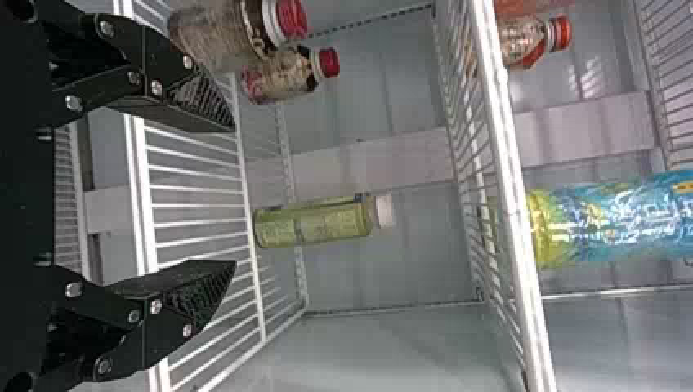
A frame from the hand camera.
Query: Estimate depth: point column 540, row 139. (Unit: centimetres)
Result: 53.0
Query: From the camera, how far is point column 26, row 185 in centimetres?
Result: 7.2
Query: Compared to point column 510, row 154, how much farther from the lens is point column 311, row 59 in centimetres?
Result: 23.0
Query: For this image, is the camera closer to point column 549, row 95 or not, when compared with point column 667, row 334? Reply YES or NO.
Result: NO
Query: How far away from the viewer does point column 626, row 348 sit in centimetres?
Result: 32.1
